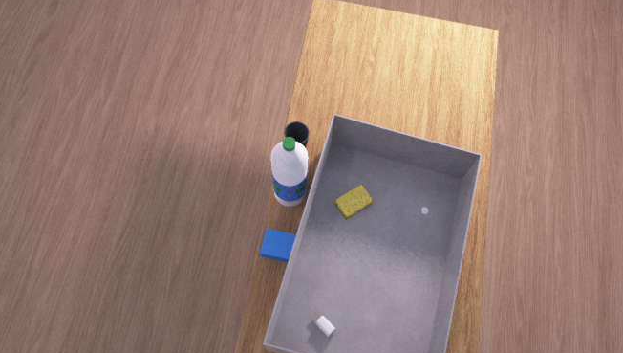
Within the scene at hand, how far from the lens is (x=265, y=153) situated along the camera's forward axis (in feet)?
8.077

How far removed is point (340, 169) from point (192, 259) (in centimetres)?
99.9

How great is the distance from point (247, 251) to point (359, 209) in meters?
0.940

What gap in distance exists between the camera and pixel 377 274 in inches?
56.24

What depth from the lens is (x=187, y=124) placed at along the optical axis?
8.215 ft

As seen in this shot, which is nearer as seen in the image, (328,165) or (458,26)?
(328,165)

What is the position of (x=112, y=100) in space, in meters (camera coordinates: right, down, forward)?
(-0.902, -0.342, 2.537)

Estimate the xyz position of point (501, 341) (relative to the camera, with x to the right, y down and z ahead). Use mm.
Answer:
(780, 681, 2174)

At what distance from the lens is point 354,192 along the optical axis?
4.870ft

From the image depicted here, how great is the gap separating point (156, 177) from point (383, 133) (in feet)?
4.292

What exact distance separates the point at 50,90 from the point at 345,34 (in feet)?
5.029

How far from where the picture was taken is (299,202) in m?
1.492

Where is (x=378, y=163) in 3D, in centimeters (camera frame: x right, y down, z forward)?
(19.4, -3.8, 155.0)

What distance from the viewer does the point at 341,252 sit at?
1449mm

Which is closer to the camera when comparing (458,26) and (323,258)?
(323,258)

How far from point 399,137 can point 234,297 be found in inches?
44.64

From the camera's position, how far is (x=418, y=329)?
1.377 metres

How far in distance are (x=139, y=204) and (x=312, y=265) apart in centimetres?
118.3

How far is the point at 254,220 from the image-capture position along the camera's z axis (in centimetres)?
234.2

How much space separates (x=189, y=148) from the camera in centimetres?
246.0

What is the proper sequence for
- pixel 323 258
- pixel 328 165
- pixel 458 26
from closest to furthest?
pixel 323 258 → pixel 328 165 → pixel 458 26

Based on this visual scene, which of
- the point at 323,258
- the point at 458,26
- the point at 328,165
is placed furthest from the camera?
the point at 458,26
